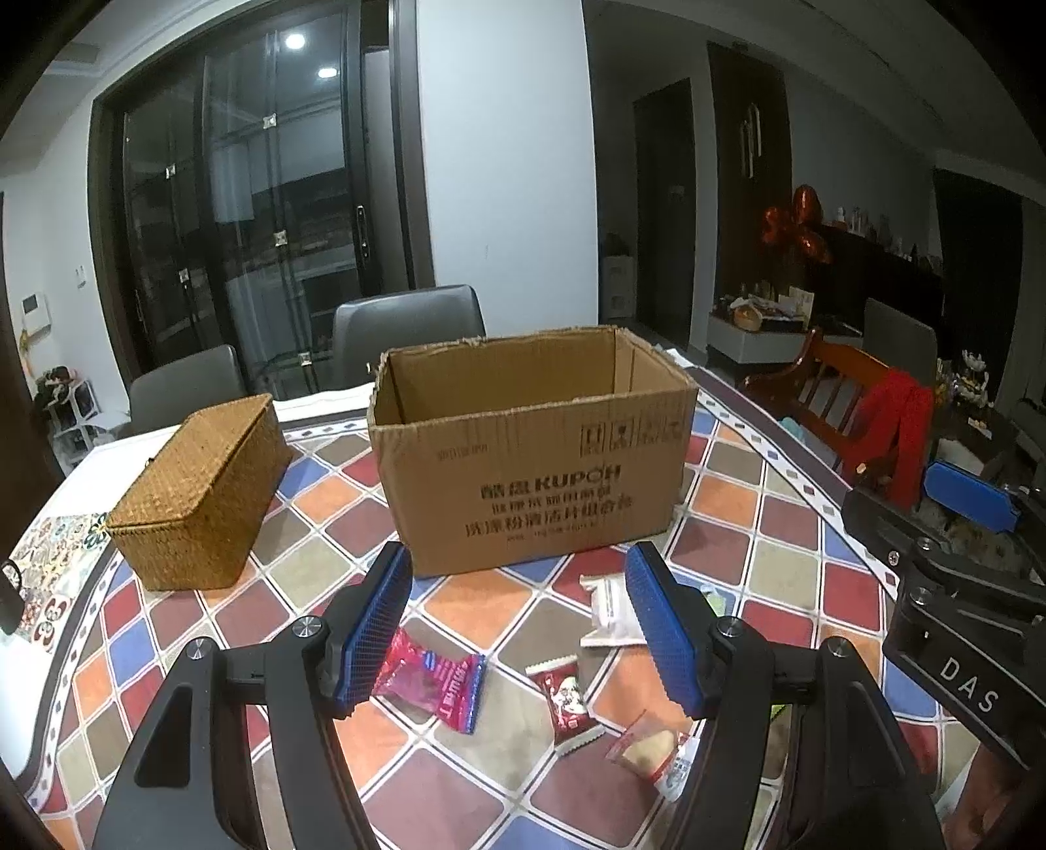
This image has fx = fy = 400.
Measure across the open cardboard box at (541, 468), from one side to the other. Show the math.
True span ≈ 20.5 cm
Edges: (522, 335), (555, 556)
Span in the image = √((555 - 522)² + (556 - 335)²) = 223 px
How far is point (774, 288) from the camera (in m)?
2.169
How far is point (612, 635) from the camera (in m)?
0.251
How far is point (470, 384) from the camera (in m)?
0.385
